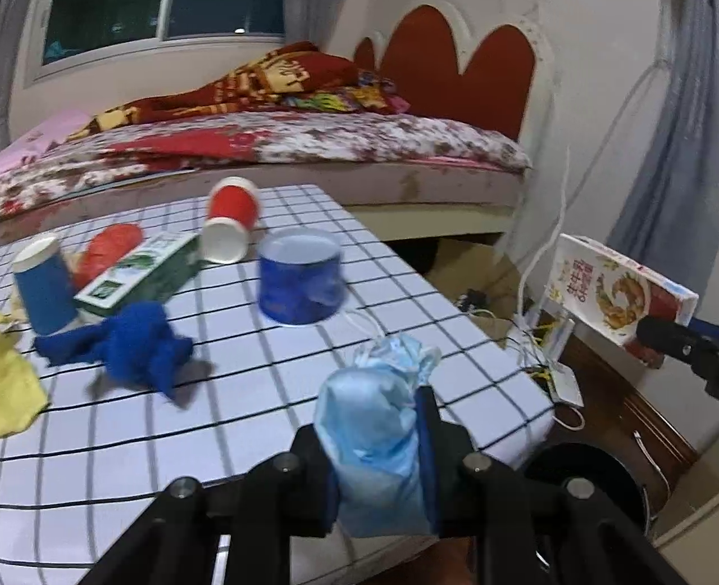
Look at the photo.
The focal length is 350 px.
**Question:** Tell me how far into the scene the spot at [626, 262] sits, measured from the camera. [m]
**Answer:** 0.165 metres

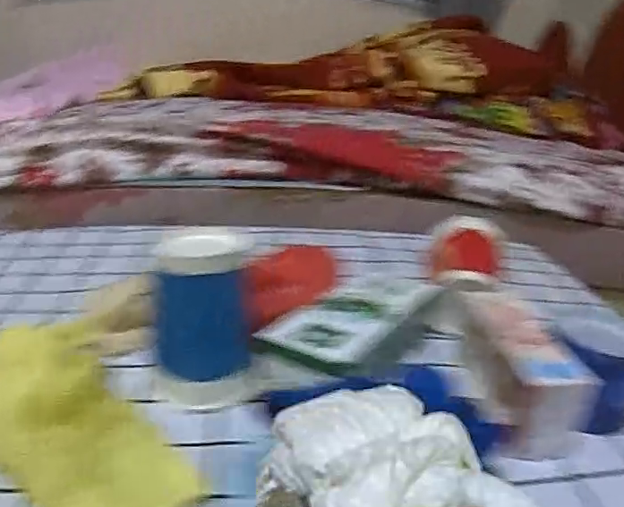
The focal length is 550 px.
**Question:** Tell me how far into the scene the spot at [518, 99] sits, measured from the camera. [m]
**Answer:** 1.401 metres

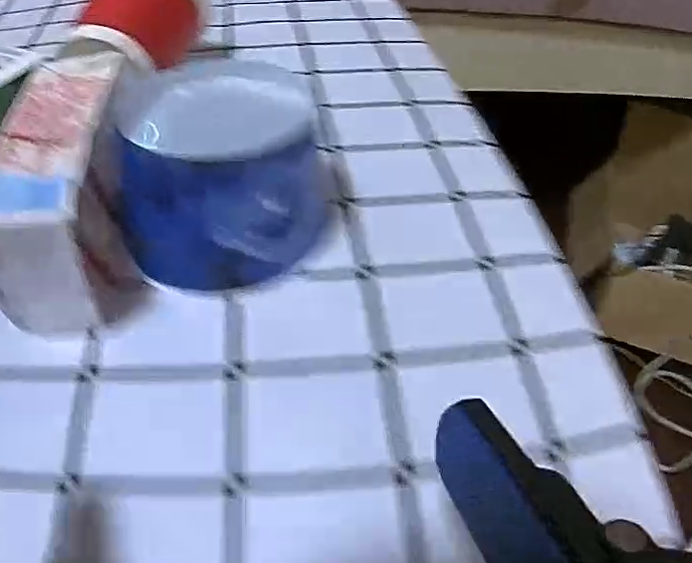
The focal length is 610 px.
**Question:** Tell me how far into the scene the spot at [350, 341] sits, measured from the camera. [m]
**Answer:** 0.193 metres

